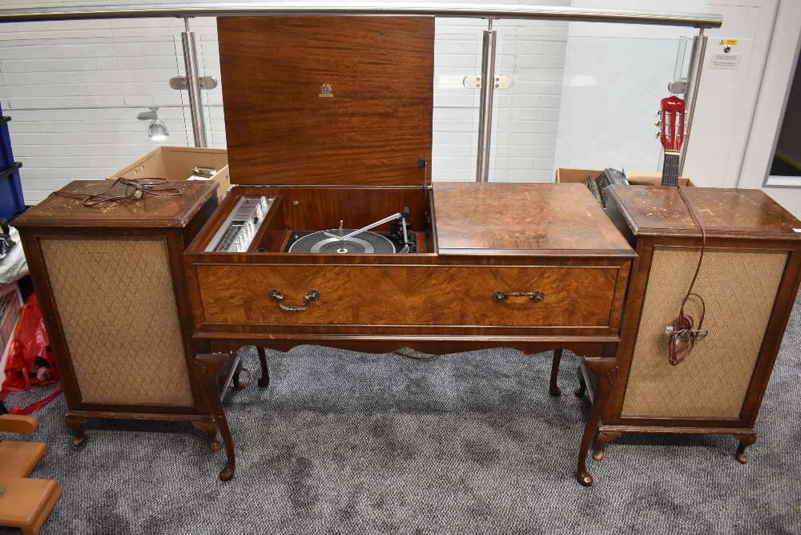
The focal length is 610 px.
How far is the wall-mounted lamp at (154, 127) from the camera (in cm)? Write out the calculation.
Edges: (146, 110), (160, 140)
True size ~ 14.5 cm
Apparent size = sqrt((160 - 146)**2 + (140 - 110)**2) = 33 px
Depth = focal length * true size / apparent size = 610 * 14.5 / 33 = 268.0 cm
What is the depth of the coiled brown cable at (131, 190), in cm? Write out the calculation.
Edges: (53, 195), (168, 180)
True size ~ 31.2 cm
Apparent size = sqrt((168 - 53)**2 + (195 - 180)**2) = 116 px
Depth = focal length * true size / apparent size = 610 * 31.2 / 116 = 164.1 cm
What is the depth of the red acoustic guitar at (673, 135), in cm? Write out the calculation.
Edges: (672, 95), (670, 186)
True size ~ 26.1 cm
Apparent size = sqrt((672 - 670)**2 + (186 - 95)**2) = 91 px
Depth = focal length * true size / apparent size = 610 * 26.1 / 91 = 175.0 cm
